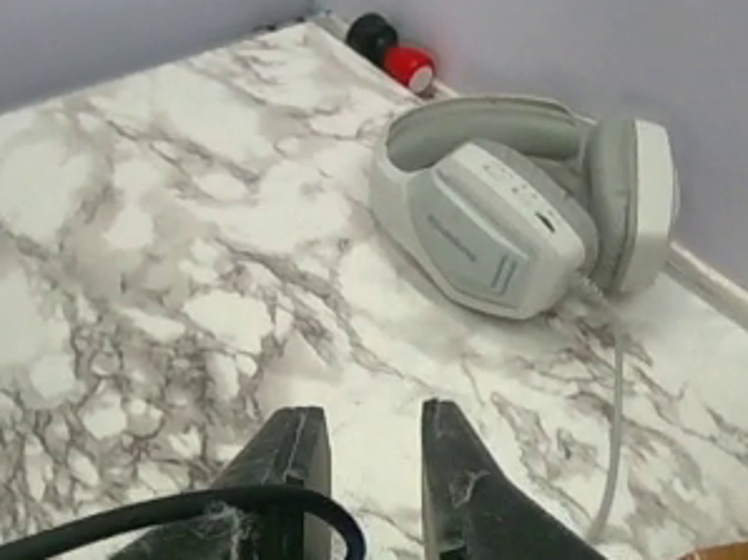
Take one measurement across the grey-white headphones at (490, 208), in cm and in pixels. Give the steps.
Real span ≈ 18.2 cm
Opposite edges: (375, 208), (676, 208)
Span in pixels = 676 - 375 = 301 px
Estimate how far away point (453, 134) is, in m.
0.684
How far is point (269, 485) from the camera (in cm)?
10.8
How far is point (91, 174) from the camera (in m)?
0.659
